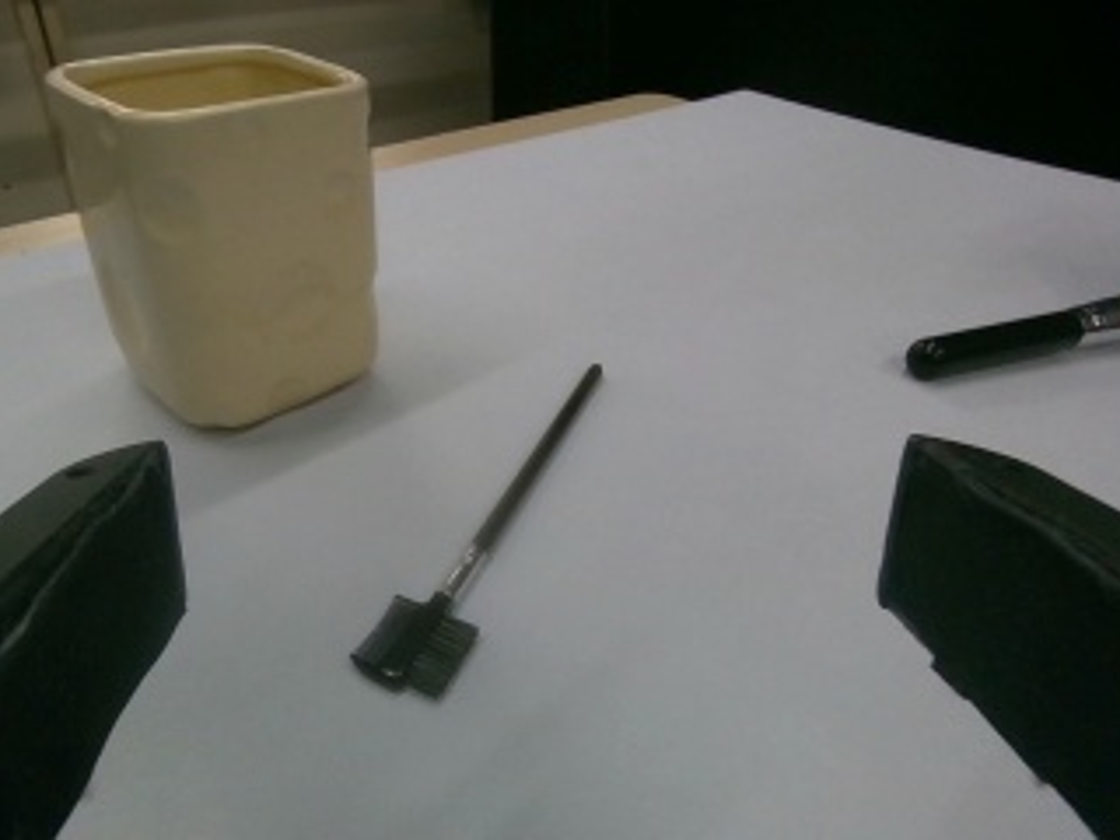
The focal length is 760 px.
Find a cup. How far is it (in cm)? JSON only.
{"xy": [211, 131], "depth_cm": 20.4}
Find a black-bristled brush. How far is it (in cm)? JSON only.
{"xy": [411, 656], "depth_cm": 19.3}
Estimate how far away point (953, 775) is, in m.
0.173
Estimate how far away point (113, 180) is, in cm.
21.4
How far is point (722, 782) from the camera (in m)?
0.170
